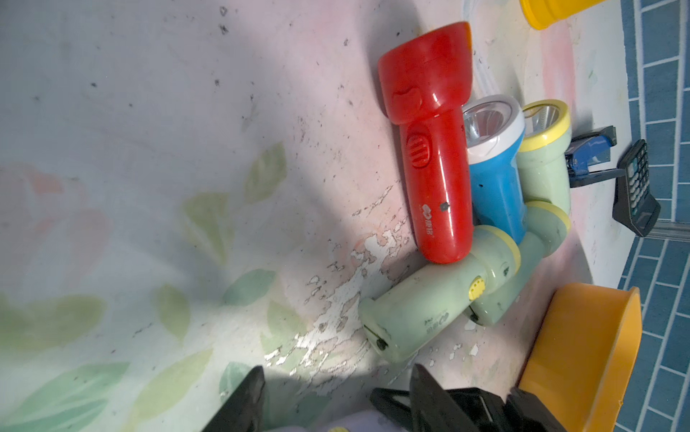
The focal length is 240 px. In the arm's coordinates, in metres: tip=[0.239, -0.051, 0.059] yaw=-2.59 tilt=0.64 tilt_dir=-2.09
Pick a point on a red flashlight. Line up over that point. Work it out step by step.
Red flashlight: at (429, 149)
Spot straight below the gripper: (290, 314)
Offset right in the picture ≈ 0.069 m
Offset up in the picture ≈ 0.083 m
Picture right, in the arm's axes = (cos(yaw), sin(yaw)) = (cos(-2.59), sin(-2.59)) = (-0.852, -0.524)
Picture up, in the arm's axes = (-sin(yaw), cos(yaw)) = (0.524, -0.852)
Move = offset right · picture right + offset up · picture up = 0.069 · (-0.852, -0.524) + 0.083 · (0.524, -0.852) = (-0.015, -0.107) m
Target = tip + move = (0.239, -0.051) + (-0.015, -0.107) = (0.224, -0.158) m
Distance to move = √((-0.015)² + (-0.107)²) = 0.108 m
Lined up before the move (within 0.02 m)? 0.108 ≥ 0.02, so no
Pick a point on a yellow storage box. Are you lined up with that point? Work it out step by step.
Yellow storage box: at (582, 354)
Spot straight below the gripper: (290, 314)
Offset right in the picture ≈ 0.343 m
Offset up in the picture ≈ -0.123 m
Picture right, in the arm's axes = (cos(yaw), sin(yaw)) = (cos(-2.59), sin(-2.59)) = (-0.852, -0.524)
Picture up, in the arm's axes = (-sin(yaw), cos(yaw)) = (0.524, -0.852)
Move = offset right · picture right + offset up · picture up = 0.343 · (-0.852, -0.524) + (-0.123) · (0.524, -0.852) = (-0.357, -0.075) m
Target = tip + move = (0.239, -0.051) + (-0.357, -0.075) = (-0.118, -0.126) m
Distance to move = √((-0.357)² + (-0.075)²) = 0.365 m
Lined up (within 0.02 m)? 0.365 ≥ 0.02, so no
